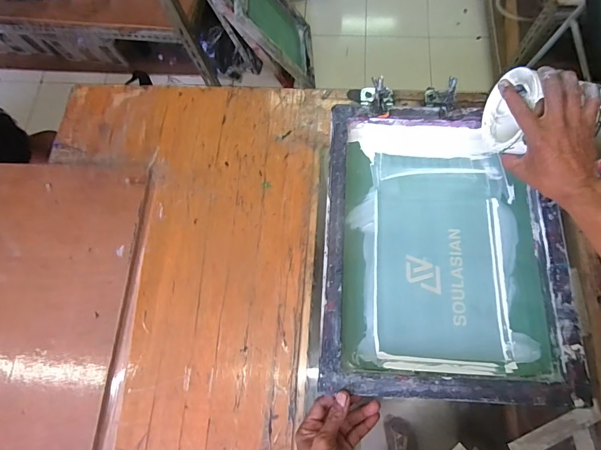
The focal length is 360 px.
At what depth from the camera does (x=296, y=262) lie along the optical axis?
59.0 cm

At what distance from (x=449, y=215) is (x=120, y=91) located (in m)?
0.643

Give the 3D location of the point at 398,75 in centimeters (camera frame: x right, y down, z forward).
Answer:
(44.4, -67.1, 157.1)

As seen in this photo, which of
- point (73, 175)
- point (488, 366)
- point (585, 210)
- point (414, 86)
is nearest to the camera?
point (585, 210)

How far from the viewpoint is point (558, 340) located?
46.1 centimetres

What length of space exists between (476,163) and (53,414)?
747mm

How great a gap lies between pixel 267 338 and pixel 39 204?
1.523 ft

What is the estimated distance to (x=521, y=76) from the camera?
1.464ft

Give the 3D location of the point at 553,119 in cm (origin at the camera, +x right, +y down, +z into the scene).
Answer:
(30.1, -12.6, 39.9)

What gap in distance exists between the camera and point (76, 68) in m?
1.787

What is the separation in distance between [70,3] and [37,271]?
1.169 metres

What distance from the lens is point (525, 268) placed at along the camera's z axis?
1.652ft

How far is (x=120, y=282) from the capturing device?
0.608 metres

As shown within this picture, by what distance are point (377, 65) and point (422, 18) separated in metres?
0.331

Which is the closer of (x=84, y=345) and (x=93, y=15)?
(x=84, y=345)

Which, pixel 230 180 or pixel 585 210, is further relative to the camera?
pixel 230 180

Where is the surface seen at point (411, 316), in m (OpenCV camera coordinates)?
(0.165, 0.136, 0.519)

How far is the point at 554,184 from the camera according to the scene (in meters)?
0.405

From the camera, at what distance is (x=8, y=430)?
55.0cm

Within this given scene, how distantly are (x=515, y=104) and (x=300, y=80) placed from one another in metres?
1.195

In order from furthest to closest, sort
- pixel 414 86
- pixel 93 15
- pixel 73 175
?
1. pixel 414 86
2. pixel 93 15
3. pixel 73 175

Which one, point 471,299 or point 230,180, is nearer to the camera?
point 471,299

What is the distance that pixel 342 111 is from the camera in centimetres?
61.6
